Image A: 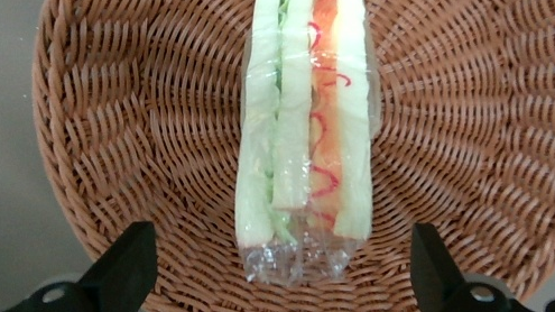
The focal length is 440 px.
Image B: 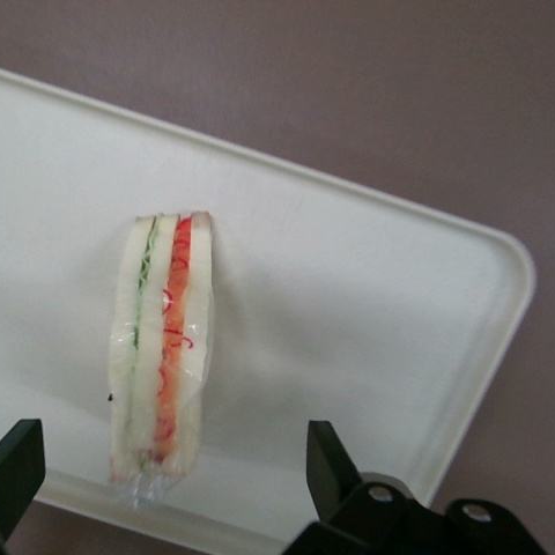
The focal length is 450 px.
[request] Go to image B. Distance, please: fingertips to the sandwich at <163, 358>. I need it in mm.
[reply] 55 mm
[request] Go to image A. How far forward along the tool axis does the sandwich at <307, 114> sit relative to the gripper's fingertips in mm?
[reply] 6 mm
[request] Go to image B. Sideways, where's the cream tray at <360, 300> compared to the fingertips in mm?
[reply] right by 105 mm
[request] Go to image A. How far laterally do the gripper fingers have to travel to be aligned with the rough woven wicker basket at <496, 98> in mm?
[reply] right by 117 mm
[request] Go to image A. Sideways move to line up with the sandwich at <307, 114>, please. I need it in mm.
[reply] right by 8 mm
